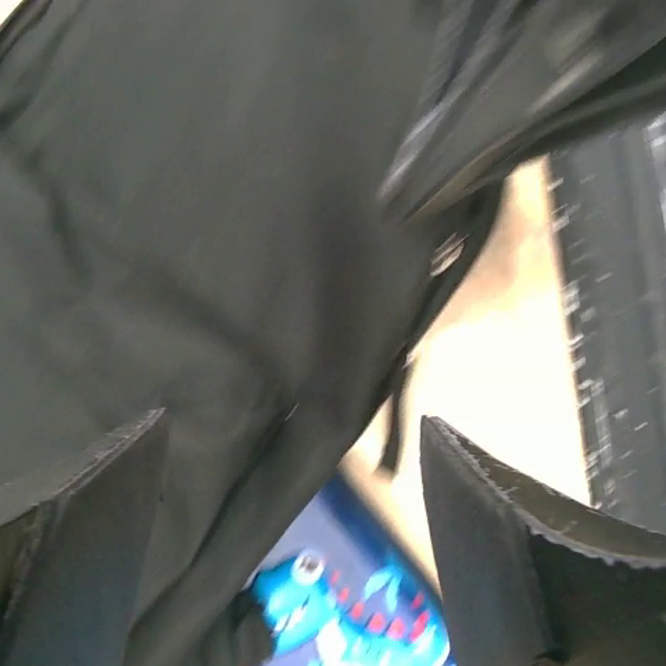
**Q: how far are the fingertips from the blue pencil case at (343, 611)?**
The fingertips are 15.8cm from the blue pencil case at (343, 611).

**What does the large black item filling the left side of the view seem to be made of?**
Soft fabric

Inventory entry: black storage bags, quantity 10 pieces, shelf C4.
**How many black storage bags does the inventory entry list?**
10 pieces

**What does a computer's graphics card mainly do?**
It produces the images that are shown on the screen.

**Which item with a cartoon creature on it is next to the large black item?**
The blue item

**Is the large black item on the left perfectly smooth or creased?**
It is creased, with several soft folds.

